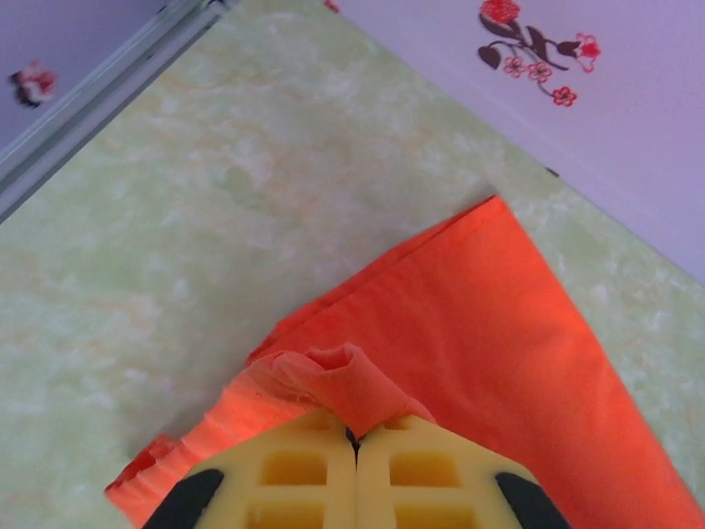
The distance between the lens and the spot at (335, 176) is 15.4 in.
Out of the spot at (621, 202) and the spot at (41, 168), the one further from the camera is the spot at (621, 202).
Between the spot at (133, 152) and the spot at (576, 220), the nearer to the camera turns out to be the spot at (133, 152).
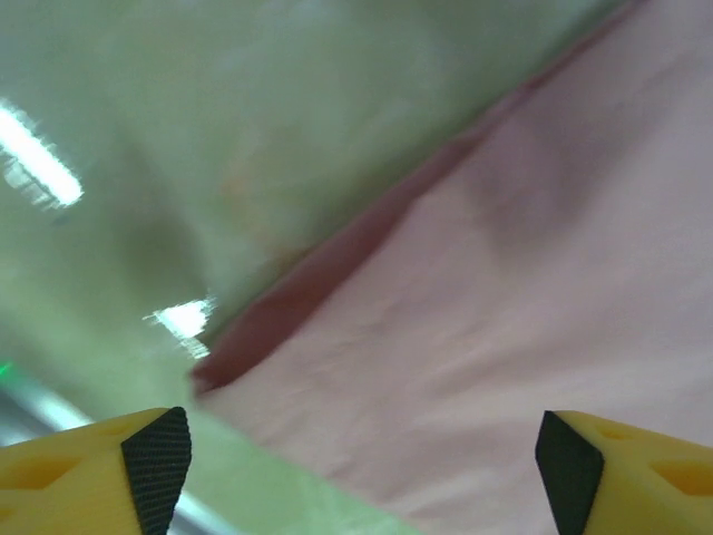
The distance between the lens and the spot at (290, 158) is 4.3 in.
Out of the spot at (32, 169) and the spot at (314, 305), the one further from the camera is the spot at (314, 305).
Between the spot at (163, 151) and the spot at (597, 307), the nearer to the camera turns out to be the spot at (163, 151).
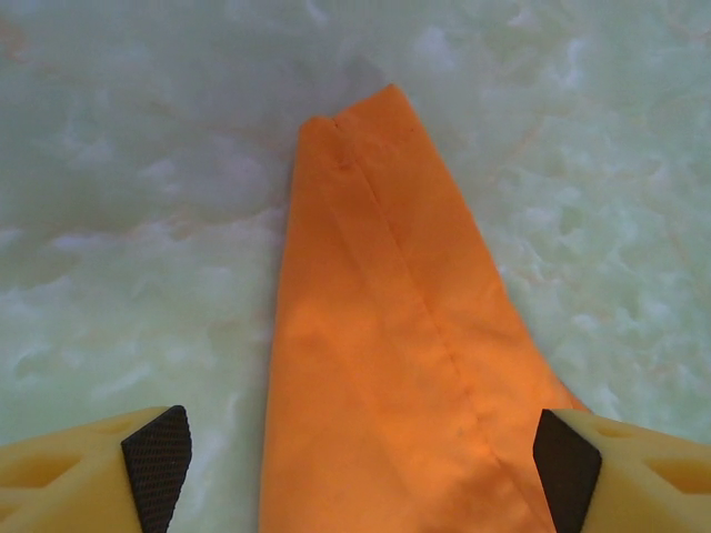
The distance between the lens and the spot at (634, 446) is 2.8 in.
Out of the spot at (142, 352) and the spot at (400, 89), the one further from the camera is the spot at (400, 89).
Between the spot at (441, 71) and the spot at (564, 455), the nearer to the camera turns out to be the spot at (564, 455).
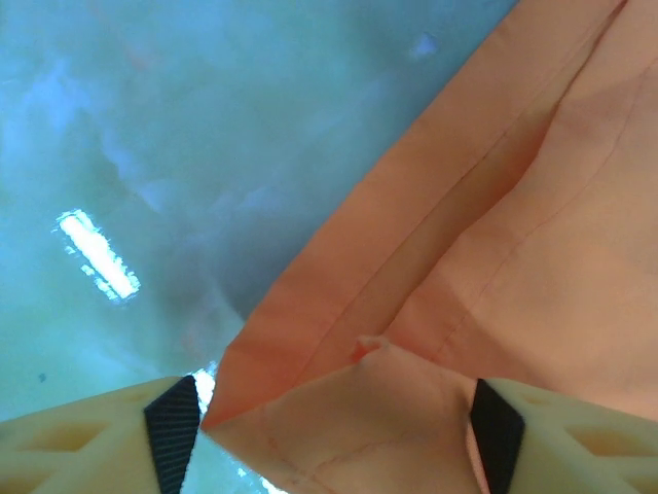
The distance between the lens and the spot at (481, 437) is 3.5 in.
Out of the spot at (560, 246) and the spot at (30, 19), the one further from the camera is the spot at (560, 246).
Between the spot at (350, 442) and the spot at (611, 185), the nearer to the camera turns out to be the spot at (350, 442).
